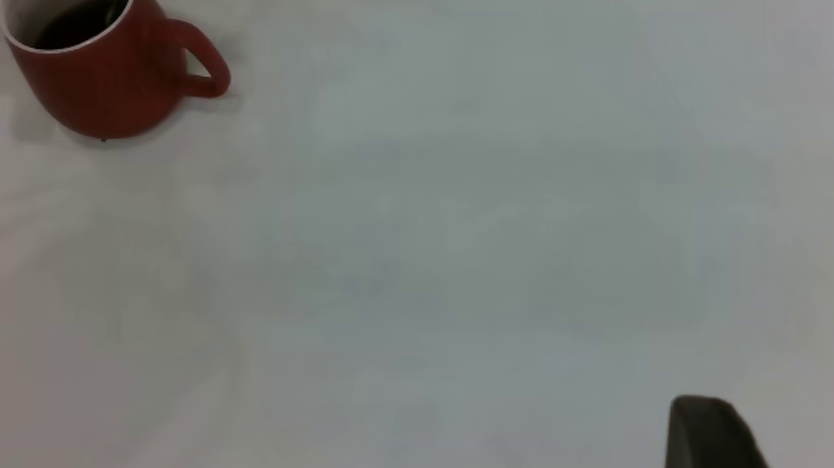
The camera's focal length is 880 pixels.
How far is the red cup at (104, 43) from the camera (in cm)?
51.0
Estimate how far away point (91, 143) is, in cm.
56.6
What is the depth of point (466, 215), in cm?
53.6
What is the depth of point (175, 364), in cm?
49.4
